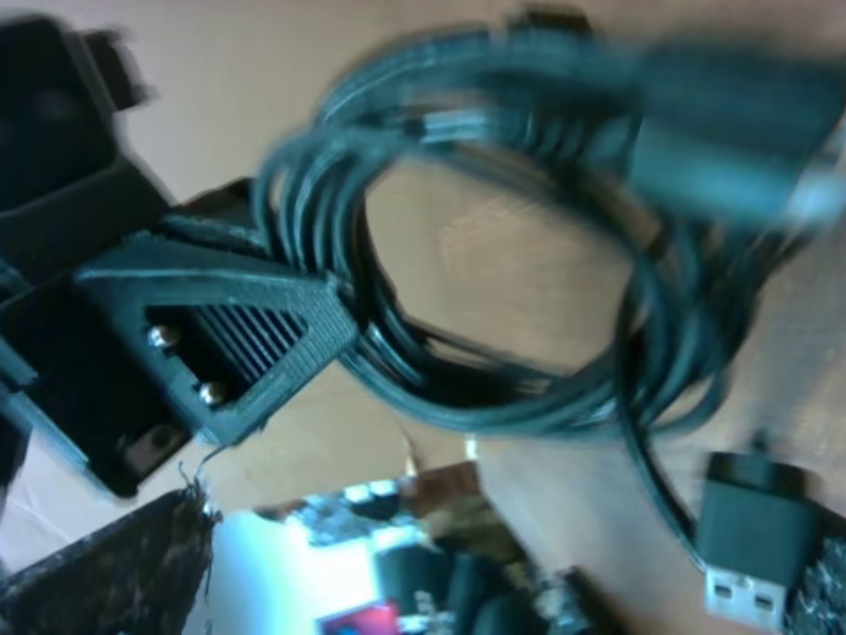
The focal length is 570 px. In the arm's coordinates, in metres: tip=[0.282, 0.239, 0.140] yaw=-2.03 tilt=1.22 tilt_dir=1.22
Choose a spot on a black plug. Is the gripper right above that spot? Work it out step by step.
Black plug: at (758, 522)
Where the gripper would land: right of the image
Gap right in the image ~ 0.021 m, after correcting for the viewing angle (in raw pixels, the point is left of the landing spot)
Gap up in the image ~ 0.012 m
Image right, in the arm's axes = (cos(yaw), sin(yaw)) = (cos(-2.03), sin(-2.03)) = (-0.443, -0.896)
Image up, in the arm's axes = (-sin(yaw), cos(yaw)) = (0.896, -0.443)
Move = gap right * image right + gap up * image up = 0.021 * (-0.443, -0.896) + 0.012 * (0.896, -0.443) = (0.001, -0.024) m
New position = tip + move = (0.282, 0.239) + (0.001, -0.024) = (0.283, 0.215) m
Distance to move = sqrt(0.001**2 + (-0.024)**2) = 0.024 m
Lined up (within 0.02 m)? 0.024 >= 0.02, so no
